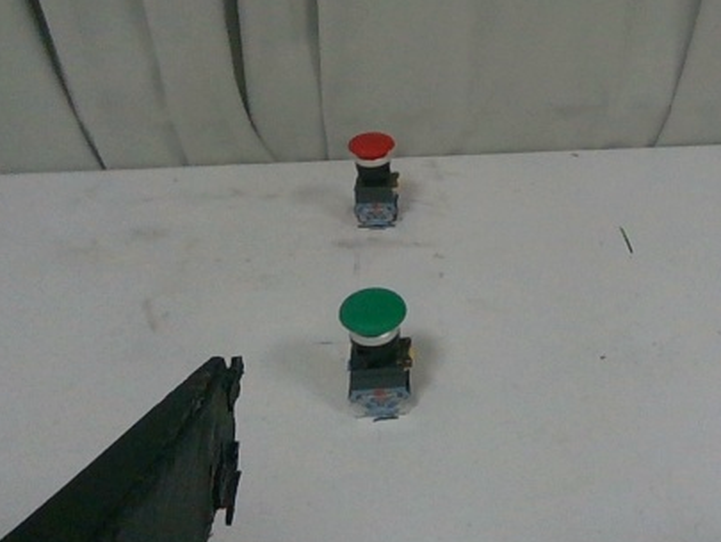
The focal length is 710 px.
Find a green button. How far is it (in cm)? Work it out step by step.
Pixel: (372, 312)
Edges: (344, 324), (401, 300)
Size in the image = √((401 - 344)² + (324 - 300)²) = 62 px
Physical size ≈ 3.5 cm
Depth = focal length · physical size / size in the image = 710 · 3.5 / 62 = 40.1 cm
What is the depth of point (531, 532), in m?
0.36
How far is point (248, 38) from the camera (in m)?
0.62
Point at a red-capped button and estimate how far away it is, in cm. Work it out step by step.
Pixel: (369, 147)
Edges: (349, 146), (394, 146)
Size in the image = 394 - 349 = 45 px
Physical size ≈ 3.6 cm
Depth = focal length · physical size / size in the image = 710 · 3.6 / 45 = 56.8 cm
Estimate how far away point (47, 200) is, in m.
0.66
